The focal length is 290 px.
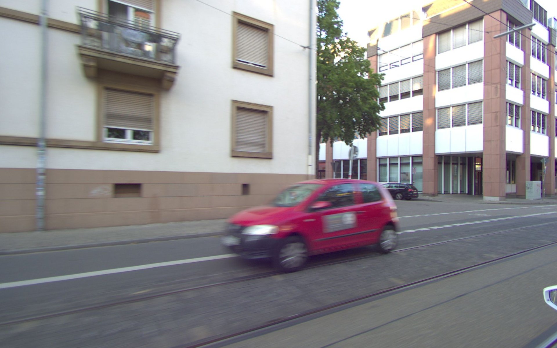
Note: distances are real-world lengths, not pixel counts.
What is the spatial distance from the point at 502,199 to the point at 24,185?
1096 inches

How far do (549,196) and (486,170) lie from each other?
7.25 metres

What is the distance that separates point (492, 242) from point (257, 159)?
7.75 m

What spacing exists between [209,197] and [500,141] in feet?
79.3

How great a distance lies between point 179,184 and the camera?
9.73m

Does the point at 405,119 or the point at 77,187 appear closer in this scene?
the point at 77,187

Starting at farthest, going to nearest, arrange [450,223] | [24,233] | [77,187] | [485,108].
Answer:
[485,108] → [450,223] → [77,187] → [24,233]

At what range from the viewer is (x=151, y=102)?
9421mm

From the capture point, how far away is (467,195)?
2506 centimetres

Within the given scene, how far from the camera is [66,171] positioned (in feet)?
26.6

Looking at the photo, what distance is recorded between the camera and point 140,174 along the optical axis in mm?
9101

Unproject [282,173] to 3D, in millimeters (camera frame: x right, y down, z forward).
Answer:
(97, -96, 11864)

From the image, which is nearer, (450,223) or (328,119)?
(450,223)

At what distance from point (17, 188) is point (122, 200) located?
97.5 inches

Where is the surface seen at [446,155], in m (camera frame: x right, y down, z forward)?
(16.38, -1.93, 28.18)

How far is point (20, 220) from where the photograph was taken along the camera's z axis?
7.59m

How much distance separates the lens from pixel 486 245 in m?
6.56

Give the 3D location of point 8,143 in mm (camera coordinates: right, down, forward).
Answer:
(-7129, -818, 7495)

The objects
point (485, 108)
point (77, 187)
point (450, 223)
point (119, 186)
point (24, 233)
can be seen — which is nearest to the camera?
point (24, 233)

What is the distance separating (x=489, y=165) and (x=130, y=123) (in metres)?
25.7

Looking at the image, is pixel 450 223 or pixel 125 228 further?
pixel 450 223

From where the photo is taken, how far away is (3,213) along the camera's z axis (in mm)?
7424

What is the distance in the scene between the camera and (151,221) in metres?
9.23
